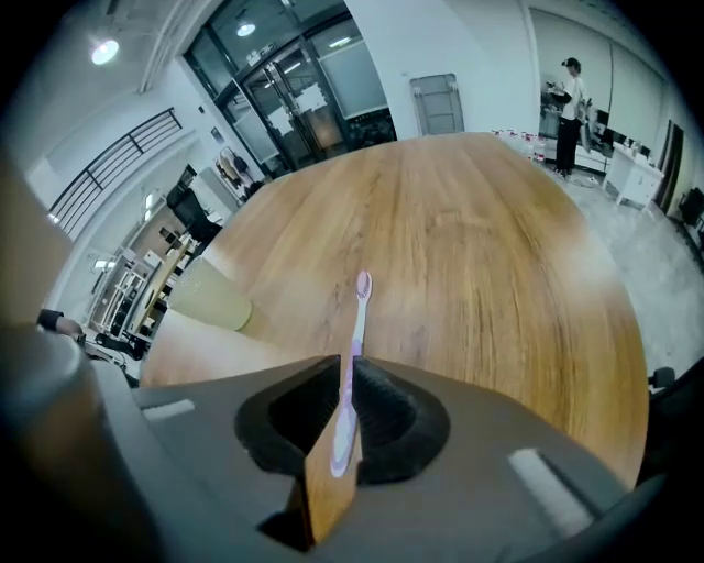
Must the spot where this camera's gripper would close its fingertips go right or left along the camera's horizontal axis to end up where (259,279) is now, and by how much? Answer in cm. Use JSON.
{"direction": "left", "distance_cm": 13.2}

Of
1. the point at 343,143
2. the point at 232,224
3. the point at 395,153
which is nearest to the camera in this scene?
the point at 395,153

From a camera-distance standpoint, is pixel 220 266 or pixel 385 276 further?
pixel 220 266

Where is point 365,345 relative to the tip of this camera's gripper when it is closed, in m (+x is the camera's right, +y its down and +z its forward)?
(0.020, 0.003, 0.021)

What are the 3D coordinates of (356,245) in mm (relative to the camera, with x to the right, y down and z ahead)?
(9, -37, 197)

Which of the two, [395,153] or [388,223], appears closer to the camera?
[388,223]

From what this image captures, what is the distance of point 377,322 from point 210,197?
559.3cm

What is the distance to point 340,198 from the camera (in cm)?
29.4

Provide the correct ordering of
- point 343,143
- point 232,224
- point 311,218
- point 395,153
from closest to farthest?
point 311,218 → point 395,153 → point 232,224 → point 343,143

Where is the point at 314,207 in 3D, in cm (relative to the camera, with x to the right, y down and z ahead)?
(-7.2, -14.1, 31.6)

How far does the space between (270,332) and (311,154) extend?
12.513ft

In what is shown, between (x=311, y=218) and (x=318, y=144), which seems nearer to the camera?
(x=311, y=218)

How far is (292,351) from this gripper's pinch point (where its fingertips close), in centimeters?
6.3

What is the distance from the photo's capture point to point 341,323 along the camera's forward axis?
0.470ft

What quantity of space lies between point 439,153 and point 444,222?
9.95 inches

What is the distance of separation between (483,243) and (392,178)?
0.213m

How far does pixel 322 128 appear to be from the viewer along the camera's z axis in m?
2.385

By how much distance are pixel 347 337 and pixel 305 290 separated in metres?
0.076

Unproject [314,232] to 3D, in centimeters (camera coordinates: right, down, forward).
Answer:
(-5.6, -7.0, 25.4)

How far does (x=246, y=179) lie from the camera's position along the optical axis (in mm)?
3163

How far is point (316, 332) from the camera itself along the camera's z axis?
0.483 ft

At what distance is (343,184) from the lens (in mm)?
337

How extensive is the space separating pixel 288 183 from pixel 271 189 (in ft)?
0.363

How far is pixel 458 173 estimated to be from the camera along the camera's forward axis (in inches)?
8.51

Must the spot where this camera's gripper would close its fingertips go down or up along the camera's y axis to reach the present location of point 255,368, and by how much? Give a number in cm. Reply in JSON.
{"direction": "down", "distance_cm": 4.6}

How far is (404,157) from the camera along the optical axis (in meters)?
0.326

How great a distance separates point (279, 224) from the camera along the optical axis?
12.93 inches
